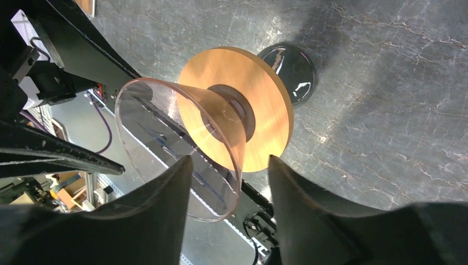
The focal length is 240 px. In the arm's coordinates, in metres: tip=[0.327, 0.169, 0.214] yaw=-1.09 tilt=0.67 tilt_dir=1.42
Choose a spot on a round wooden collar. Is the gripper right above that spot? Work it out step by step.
Round wooden collar: pixel (223, 65)
Spot straight below the gripper: (270, 123)
Offset right in the picture ≈ -0.045 m
Offset up in the picture ≈ 0.041 m
Picture right, in the arm's axes = (cos(yaw), sin(yaw)) = (cos(-1.09), sin(-1.09)) = (0.462, -0.887)
Picture up, in the arm's axes = (-sin(yaw), cos(yaw)) = (0.887, 0.462)
Move = offset right × picture right + offset up × picture up = -0.045 × (0.462, -0.887) + 0.041 × (0.887, 0.462) = (0.016, 0.059) m
New position = tip + move = (0.327, 0.169) + (0.016, 0.059) = (0.343, 0.228) m
Distance to move = √(0.016² + 0.059²) = 0.061 m
Lined up (within 0.02 m)? 0.061 ≥ 0.02, so no
